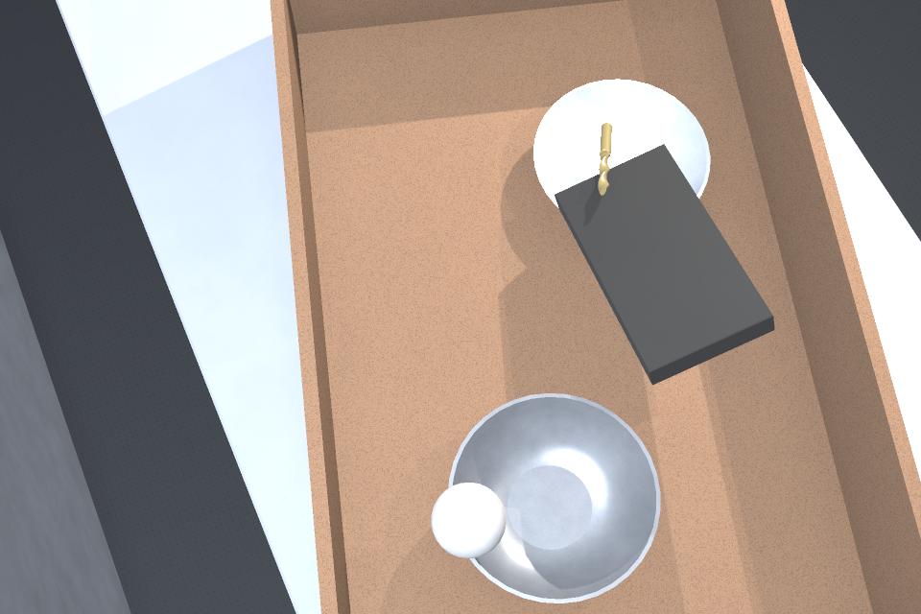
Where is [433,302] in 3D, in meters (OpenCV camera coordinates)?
(-0.022, -0.003, 0.937)

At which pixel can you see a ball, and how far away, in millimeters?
(468,520), 775 millimeters

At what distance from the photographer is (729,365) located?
918 millimetres

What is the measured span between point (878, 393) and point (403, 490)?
0.350 m

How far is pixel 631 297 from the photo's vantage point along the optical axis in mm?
849

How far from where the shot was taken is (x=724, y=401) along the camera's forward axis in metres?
0.907

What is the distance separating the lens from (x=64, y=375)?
1.784 meters

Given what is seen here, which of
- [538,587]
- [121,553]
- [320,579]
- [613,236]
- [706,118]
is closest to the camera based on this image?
[320,579]

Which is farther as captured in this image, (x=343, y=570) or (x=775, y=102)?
(x=775, y=102)

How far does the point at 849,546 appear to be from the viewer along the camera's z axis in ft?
2.840

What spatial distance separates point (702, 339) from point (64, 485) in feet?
3.476

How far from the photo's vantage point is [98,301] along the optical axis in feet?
6.003

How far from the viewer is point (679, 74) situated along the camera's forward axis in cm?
101.9

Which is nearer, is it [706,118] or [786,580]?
[786,580]

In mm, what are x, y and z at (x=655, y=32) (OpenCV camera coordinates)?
(175, -246, 1036)

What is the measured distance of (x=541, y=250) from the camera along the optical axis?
955 mm

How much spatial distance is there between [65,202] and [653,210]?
4.226 feet

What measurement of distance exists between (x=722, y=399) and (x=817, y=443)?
0.079 m
